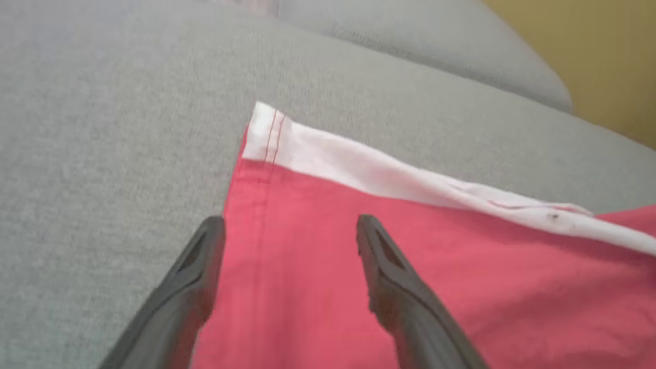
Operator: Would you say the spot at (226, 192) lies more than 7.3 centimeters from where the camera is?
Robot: Yes
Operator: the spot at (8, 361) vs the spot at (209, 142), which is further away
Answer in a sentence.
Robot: I'd go with the spot at (209, 142).
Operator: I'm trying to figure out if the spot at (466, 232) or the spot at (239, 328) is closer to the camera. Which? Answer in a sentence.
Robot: I'd say the spot at (239, 328).
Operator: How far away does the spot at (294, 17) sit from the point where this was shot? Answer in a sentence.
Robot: It's roughly 68.2 centimeters from the lens.
